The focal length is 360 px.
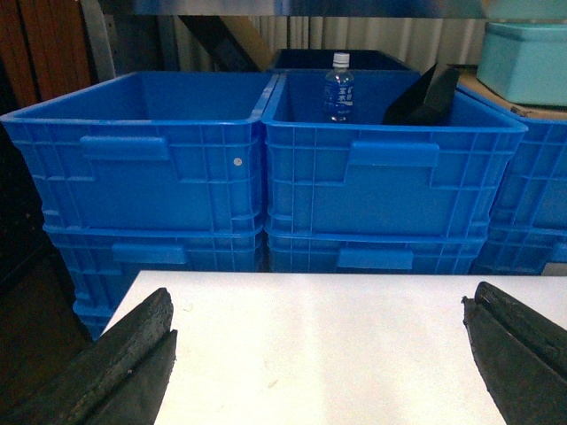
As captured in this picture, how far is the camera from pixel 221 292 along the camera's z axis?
472 mm

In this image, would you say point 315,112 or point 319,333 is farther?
point 315,112

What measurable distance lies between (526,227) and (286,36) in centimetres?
159.3

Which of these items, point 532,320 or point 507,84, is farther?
point 507,84

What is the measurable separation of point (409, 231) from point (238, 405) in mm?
307

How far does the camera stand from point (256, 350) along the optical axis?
0.39 metres

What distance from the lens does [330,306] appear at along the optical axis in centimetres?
45.1

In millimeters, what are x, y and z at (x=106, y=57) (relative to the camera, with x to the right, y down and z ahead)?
(-359, -319, 695)

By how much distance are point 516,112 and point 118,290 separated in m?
0.64

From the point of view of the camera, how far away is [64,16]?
72.9cm

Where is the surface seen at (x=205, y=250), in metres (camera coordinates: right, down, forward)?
(-0.121, 0.042, 0.507)

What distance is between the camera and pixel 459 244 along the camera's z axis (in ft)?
1.64

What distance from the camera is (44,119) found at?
0.42 metres

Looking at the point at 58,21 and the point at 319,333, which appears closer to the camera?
the point at 319,333

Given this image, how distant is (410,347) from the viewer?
39.8 cm

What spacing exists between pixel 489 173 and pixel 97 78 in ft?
2.40

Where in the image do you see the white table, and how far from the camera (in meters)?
(309, 336), 0.410 meters

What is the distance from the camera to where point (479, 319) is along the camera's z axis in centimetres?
9.9
